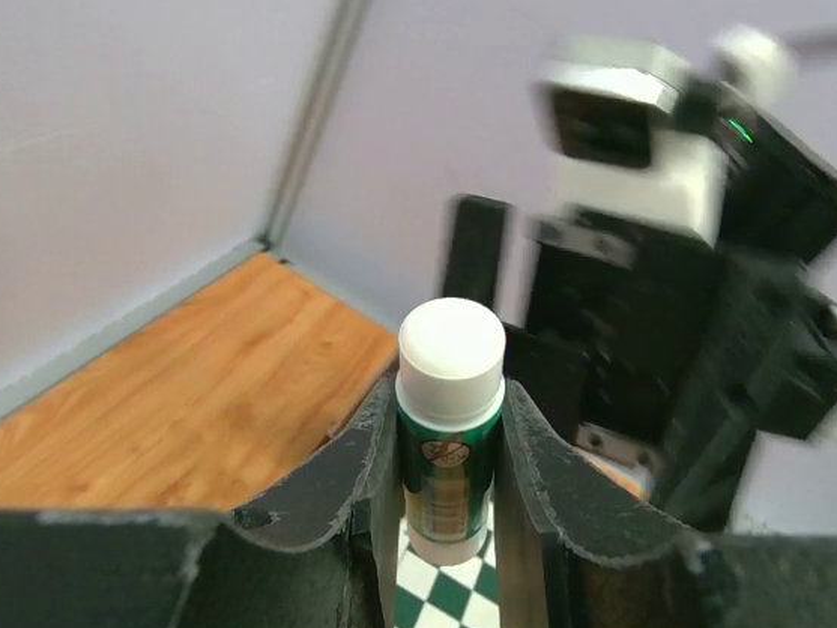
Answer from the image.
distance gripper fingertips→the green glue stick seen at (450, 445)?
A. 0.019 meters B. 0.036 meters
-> B. 0.036 meters
